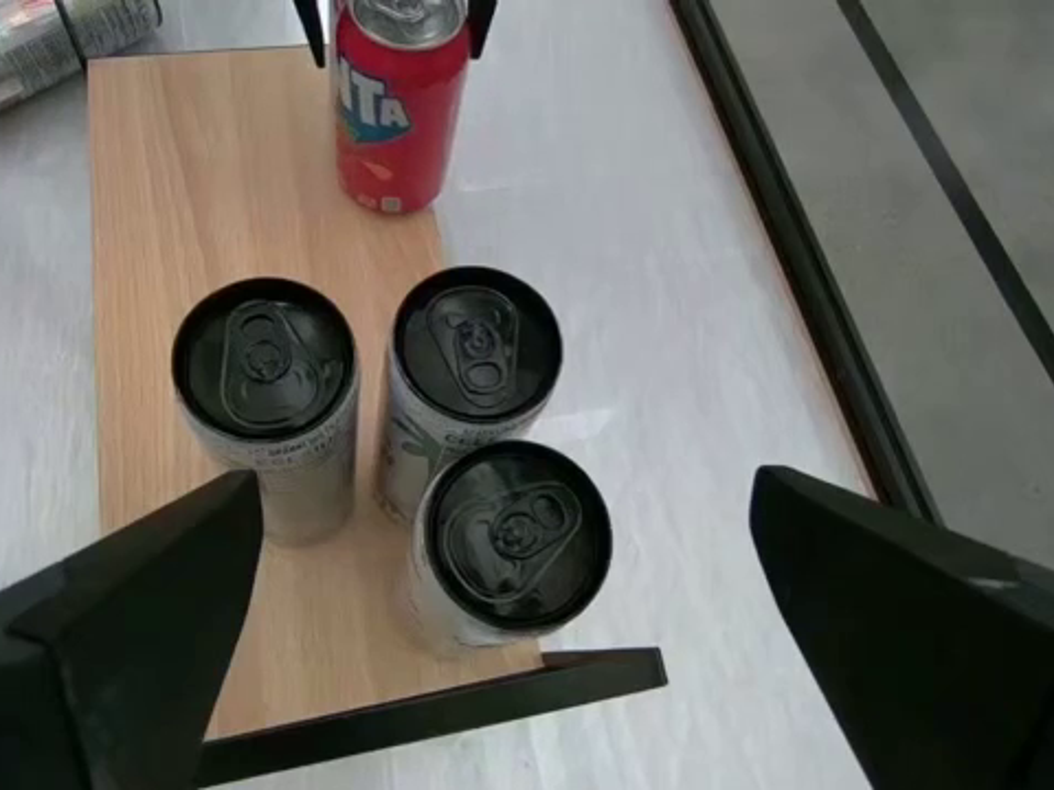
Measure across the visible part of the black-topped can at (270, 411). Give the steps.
Real span ≈ 5.2 cm
Edges: (187, 411), (356, 411)
Span in pixels = 356 - 187 = 169 px
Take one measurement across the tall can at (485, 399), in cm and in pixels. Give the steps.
Real span ≈ 4.9 cm
Edges: (388, 390), (543, 405)
Span in pixels = √((543 - 388)² + (405 - 390)²) = 156 px
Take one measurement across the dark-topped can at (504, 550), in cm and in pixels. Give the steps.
Real span ≈ 5.3 cm
Edges: (486, 449), (520, 637)
Span in pixels = √((520 - 486)² + (637 - 449)²) = 191 px
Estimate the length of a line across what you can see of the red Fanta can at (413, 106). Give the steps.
Real span ≈ 6.0 cm
Edges: (337, 106), (457, 106)
Span in pixels = 457 - 337 = 120 px
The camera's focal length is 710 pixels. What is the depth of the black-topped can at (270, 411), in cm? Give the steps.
Distance = focal length × real span / span in pixels = 710 × 5.2 / 169 = 21.8 cm
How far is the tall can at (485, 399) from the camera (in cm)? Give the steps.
Distance = focal length × real span / span in pixels = 710 × 4.9 / 156 = 22.3 cm
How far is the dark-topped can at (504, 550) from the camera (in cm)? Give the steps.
Distance = focal length × real span / span in pixels = 710 × 5.3 / 191 = 19.7 cm
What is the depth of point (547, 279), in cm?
47.4
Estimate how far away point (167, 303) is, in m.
0.39
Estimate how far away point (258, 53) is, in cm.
45.6
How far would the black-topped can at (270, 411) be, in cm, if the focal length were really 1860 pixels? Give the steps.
Distance = focal length × real span / span in pixels = 1860 × 5.2 / 169 = 57.2 cm
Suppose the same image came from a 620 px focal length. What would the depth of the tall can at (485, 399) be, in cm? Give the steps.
Distance = focal length × real span / span in pixels = 620 × 4.9 / 156 = 19.5 cm
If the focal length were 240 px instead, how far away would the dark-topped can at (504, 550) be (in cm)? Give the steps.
Distance = focal length × real span / span in pixels = 240 × 5.3 / 191 = 6.7 cm
